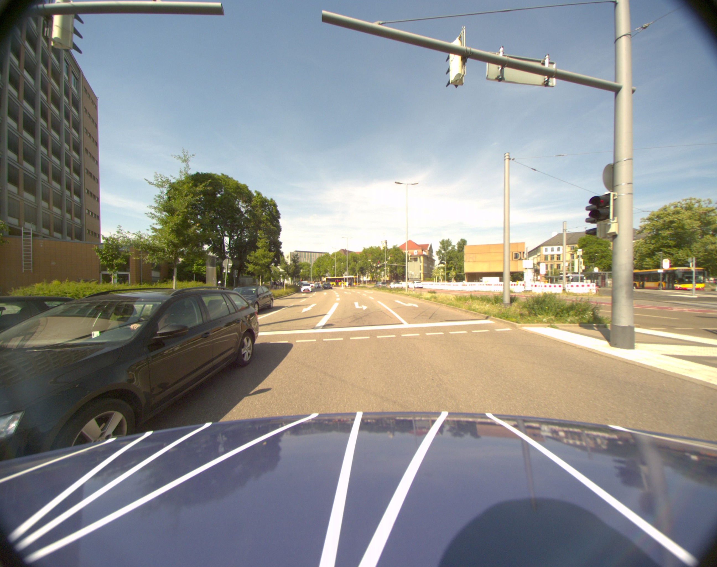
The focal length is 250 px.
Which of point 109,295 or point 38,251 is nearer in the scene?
point 109,295

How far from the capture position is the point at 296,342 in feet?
23.0

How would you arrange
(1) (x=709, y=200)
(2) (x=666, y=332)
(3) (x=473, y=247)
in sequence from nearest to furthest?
(2) (x=666, y=332)
(3) (x=473, y=247)
(1) (x=709, y=200)

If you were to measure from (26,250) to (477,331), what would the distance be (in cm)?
3408

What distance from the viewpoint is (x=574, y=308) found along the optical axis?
8905 millimetres

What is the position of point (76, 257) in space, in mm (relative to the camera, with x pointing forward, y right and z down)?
(22554, -25389, -2532)

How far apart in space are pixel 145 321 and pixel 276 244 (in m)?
42.6

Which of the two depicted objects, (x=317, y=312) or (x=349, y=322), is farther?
(x=317, y=312)

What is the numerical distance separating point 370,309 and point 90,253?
27123mm

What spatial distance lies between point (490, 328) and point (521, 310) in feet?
10.3

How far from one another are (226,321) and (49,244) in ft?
98.8

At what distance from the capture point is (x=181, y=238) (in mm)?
11028

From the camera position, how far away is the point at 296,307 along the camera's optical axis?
54.2 ft

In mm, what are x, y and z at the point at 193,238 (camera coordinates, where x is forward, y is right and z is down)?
(11686, -7716, -2227)

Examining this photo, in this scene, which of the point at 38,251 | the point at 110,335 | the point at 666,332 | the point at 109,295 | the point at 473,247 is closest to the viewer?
the point at 110,335

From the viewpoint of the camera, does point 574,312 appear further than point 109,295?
No

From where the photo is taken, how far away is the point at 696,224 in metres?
54.4

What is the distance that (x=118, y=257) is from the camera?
20.0 metres

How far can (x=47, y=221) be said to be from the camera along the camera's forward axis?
33770 mm

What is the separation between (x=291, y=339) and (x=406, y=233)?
2252cm

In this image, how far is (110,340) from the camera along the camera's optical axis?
11.1 ft

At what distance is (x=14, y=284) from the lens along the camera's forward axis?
20489 millimetres

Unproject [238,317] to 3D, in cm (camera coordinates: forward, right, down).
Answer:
(472, -228, 57)
